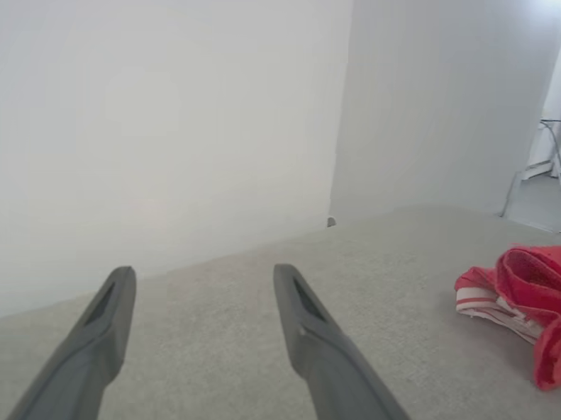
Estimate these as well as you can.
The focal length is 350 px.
Prompt: Range to the white wall at pixel (42, 113), in centimetres? Number only.
Response: 35.0

Prompt: Check whether the distance from the camera to the spot at (59, 360) is below 3cm. Answer yes or no.
Response: no

Prompt: How far off is the spot at (349, 350) from whoever took this picture, in centimetres? Number only.
Response: 7.4

Prompt: Range to the spot at (64, 319), in centimetres? Number only.
Response: 27.1

Prompt: Is the camera more than 11cm away from the spot at (152, 384)? Answer yes or no.
Response: yes

Prompt: Tell me the distance from the viewpoint to the spot at (202, 401). In centimetres, please. Number only.
Response: 20.6

